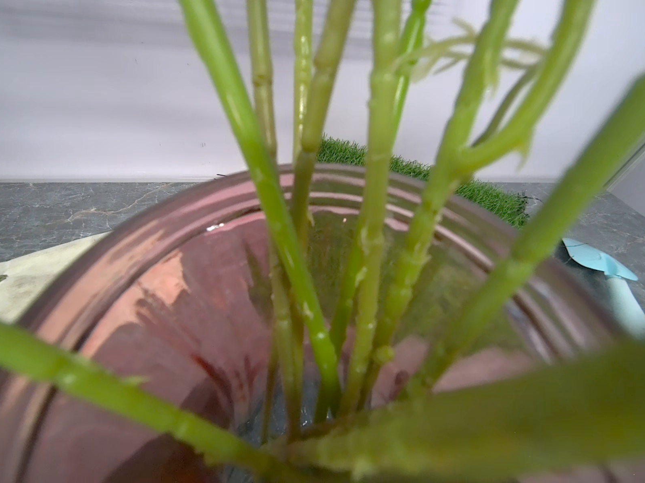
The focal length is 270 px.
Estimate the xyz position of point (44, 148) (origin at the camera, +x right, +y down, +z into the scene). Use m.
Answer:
(-0.400, -0.125, 0.355)

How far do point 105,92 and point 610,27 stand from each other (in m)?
0.76

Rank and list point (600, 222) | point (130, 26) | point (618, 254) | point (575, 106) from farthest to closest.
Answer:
point (575, 106)
point (600, 222)
point (618, 254)
point (130, 26)

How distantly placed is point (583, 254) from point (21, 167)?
31.82 inches

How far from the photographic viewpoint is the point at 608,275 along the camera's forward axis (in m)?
0.38

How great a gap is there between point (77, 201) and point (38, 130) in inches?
4.12

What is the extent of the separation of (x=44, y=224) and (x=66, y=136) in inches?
4.97

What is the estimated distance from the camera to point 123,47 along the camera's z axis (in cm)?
31.7

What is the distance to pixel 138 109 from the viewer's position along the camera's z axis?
0.36 metres

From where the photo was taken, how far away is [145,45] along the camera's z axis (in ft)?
1.06

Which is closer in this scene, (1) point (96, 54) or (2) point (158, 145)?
(1) point (96, 54)

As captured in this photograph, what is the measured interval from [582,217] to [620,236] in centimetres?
5.2

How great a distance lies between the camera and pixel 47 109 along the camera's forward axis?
0.33 meters

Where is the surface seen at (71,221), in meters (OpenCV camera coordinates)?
(-0.328, -0.024, 0.326)

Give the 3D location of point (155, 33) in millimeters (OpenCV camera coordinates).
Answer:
(-209, -243, 318)

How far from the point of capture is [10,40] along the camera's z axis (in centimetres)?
28.2

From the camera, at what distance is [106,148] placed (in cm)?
37.8

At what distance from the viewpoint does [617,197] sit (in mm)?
606

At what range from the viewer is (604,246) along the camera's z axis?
0.44 m

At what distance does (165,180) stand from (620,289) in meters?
0.65

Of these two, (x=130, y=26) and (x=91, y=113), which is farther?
(x=91, y=113)

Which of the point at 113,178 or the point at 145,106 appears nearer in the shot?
the point at 145,106

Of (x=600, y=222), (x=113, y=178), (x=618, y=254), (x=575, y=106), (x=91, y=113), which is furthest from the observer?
(x=575, y=106)
